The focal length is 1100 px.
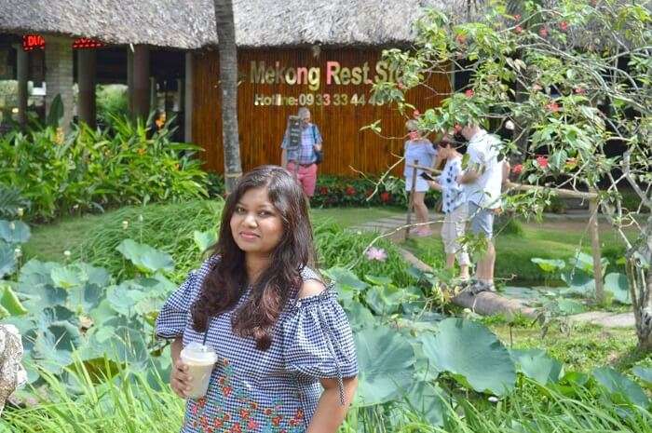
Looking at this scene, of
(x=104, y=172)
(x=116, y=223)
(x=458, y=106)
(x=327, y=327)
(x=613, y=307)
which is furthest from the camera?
(x=104, y=172)

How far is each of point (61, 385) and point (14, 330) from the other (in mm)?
555

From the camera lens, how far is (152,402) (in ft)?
13.0

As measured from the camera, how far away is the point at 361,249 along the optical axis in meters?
8.86

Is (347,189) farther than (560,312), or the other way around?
(347,189)

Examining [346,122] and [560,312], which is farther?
[346,122]

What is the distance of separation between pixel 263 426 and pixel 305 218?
0.58 m

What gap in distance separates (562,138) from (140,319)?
7.87 feet

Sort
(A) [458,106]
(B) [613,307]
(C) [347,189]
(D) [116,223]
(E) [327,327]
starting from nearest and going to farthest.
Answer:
(E) [327,327] < (A) [458,106] < (B) [613,307] < (D) [116,223] < (C) [347,189]

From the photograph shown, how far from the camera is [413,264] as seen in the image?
343 inches

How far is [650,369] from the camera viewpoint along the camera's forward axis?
4453mm

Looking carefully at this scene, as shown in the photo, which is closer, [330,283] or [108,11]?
[330,283]

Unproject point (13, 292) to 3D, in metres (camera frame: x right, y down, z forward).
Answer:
(-1.64, 0.40, 5.80)

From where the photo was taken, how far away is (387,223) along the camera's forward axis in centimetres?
1284

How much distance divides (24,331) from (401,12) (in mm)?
10466

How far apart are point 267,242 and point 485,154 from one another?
4.69 meters

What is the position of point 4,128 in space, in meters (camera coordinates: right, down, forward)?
(-4.84, -1.32, 16.58)

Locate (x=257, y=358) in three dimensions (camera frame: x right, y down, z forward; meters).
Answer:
(-0.18, 0.37, 2.88)

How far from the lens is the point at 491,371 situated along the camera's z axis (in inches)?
167

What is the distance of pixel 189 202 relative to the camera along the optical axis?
10.0 metres

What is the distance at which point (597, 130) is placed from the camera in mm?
5316

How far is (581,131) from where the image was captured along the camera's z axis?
4.95m

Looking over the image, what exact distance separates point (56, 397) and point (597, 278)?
14.4ft
